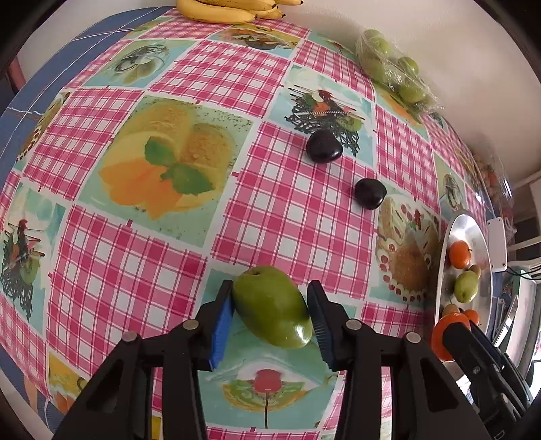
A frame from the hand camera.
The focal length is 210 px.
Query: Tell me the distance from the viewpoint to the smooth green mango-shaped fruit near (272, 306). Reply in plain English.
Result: Maybe 10.0 centimeters.
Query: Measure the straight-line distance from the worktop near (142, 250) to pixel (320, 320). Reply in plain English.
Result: About 11.5 centimeters apart.
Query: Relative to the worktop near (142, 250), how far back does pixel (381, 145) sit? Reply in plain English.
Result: 8.1 centimeters farther.
